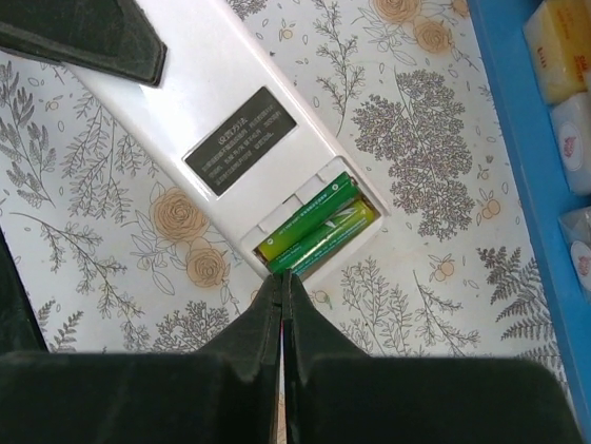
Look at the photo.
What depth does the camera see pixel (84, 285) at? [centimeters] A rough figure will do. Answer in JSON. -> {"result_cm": 27}
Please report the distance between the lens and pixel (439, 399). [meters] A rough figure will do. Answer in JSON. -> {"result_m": 0.03}
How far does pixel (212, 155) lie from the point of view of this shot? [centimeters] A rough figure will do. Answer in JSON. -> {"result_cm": 14}
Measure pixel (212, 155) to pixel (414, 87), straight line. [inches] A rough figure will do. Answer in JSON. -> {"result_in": 9}
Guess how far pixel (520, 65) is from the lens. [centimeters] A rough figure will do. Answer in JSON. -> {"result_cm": 32}
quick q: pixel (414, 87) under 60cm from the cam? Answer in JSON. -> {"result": true}
